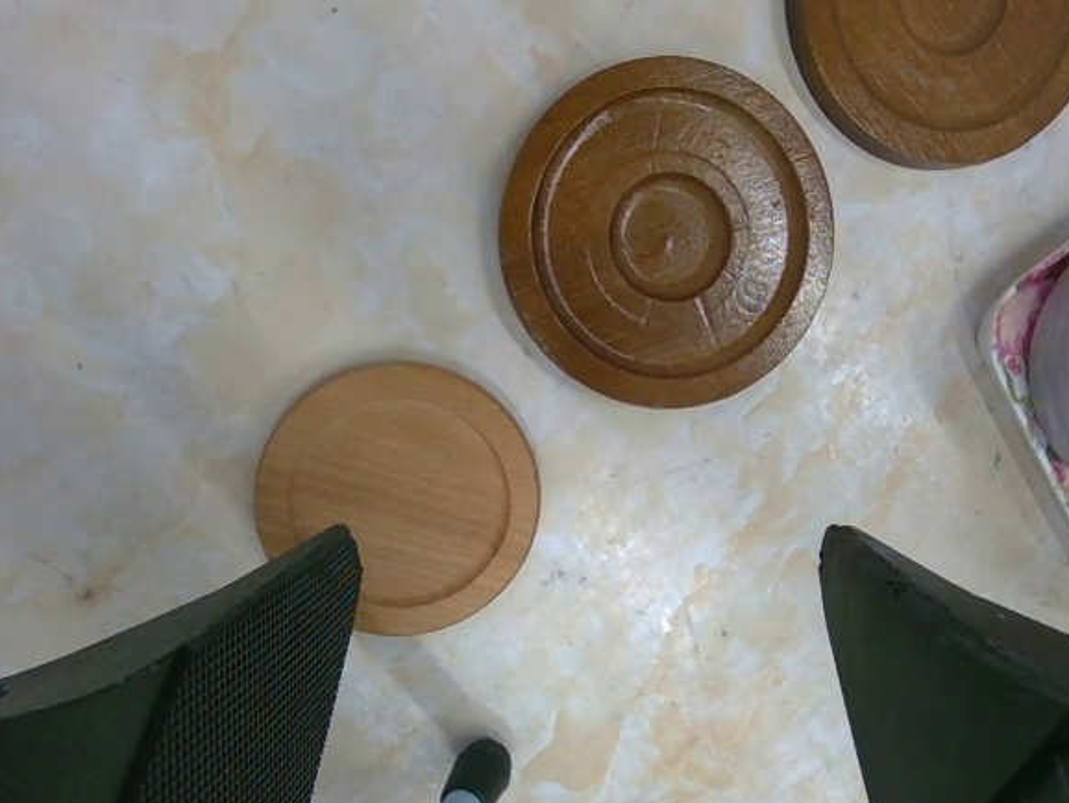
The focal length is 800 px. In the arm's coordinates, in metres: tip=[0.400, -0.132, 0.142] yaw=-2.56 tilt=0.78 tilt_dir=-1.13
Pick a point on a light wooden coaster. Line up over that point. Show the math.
Light wooden coaster: at (398, 461)
Where the gripper would land: (539, 468)
Error right in the picture ≈ -0.045 m
Error up in the picture ≈ 0.002 m
Picture right, in the arm's axes = (cos(yaw), sin(yaw)) = (cos(-2.56), sin(-2.56)) = (-0.836, -0.549)
Picture up, in the arm's axes = (-sin(yaw), cos(yaw)) = (0.549, -0.836)
Move = error right × picture right + error up × picture up = -0.045 × (-0.836, -0.549) + 0.002 × (0.549, -0.836) = (0.039, 0.023) m
Target = tip + move = (0.400, -0.132) + (0.039, 0.023) = (0.439, -0.109) m
Distance to move = √(0.039² + 0.023²) = 0.045 m
Lined up before the move (within 0.02 m)? 0.045 ≥ 0.02, so no
